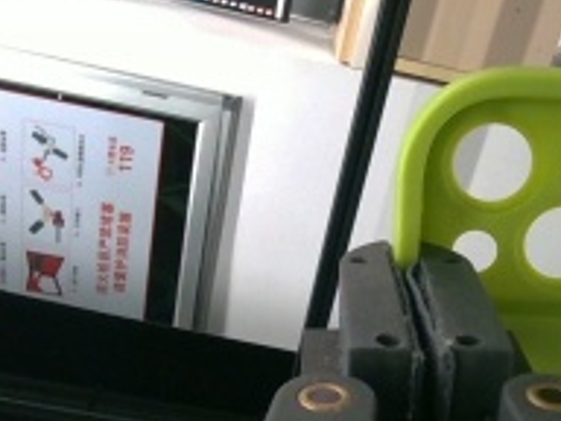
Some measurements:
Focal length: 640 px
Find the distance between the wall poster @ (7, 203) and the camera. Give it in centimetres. about 137.9 cm
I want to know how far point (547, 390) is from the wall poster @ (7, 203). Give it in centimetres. about 144.1 cm
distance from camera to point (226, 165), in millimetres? about 1325 mm
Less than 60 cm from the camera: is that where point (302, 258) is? no
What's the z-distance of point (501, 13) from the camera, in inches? about 48.4 in
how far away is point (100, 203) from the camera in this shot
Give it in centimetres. about 136.7 cm
